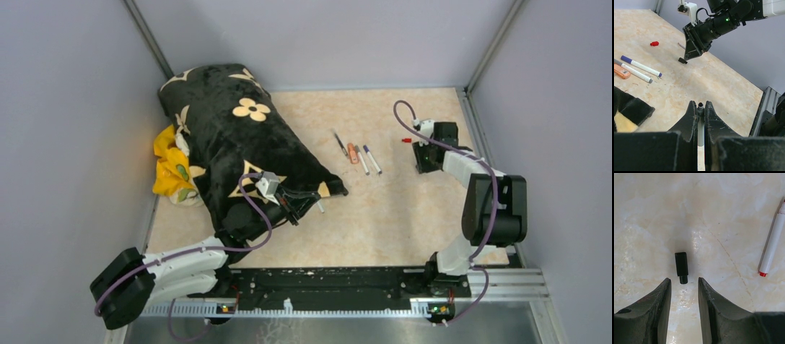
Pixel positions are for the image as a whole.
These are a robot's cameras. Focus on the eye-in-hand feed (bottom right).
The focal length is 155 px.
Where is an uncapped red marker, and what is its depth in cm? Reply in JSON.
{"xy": [771, 240], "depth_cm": 17.0}
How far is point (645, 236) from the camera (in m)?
0.159
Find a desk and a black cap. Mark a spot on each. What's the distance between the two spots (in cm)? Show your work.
Desk: pixel (626, 215), depth: about 15.1 cm
Black cap: pixel (681, 265), depth: about 16.2 cm
Gap in the image plane: about 7.2 cm
Depth gap = 16.2 - 15.1 = 1.1 cm
Straight-line distance = sqrt(gap in the image plane^2 + depth gap^2) = sqrt(7.2^2 + 1.1^2) = 7.3 cm
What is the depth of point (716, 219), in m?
0.162
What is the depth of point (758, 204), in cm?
16.3
